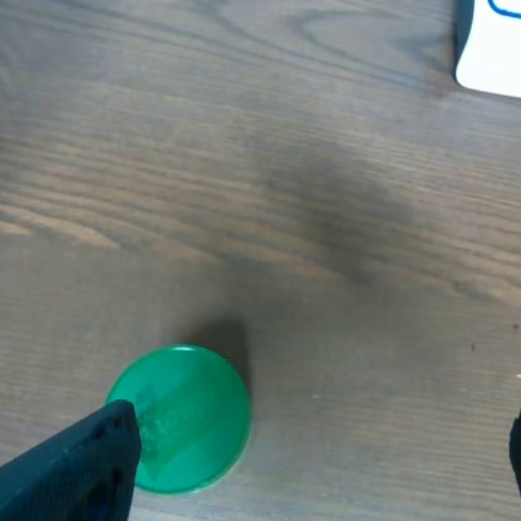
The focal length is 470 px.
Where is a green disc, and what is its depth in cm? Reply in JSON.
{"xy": [181, 385], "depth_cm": 21.1}
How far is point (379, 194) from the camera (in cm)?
37.0
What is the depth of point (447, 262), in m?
0.354
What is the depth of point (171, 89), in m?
0.383
